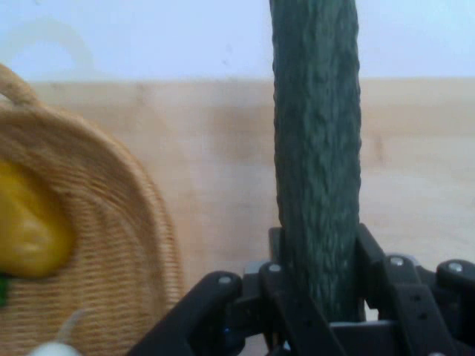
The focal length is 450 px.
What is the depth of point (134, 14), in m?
0.396
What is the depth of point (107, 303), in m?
0.326
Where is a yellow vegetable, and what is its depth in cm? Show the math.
Location: (29, 230)
Edges: (38, 179), (38, 277)
Apparent size = 277 - 179 = 98 px
True size: about 7.0 cm
Distance = focal length * true size / apparent size = 450 * 7.0 / 98 = 32.1 cm
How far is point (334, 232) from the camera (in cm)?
15.2
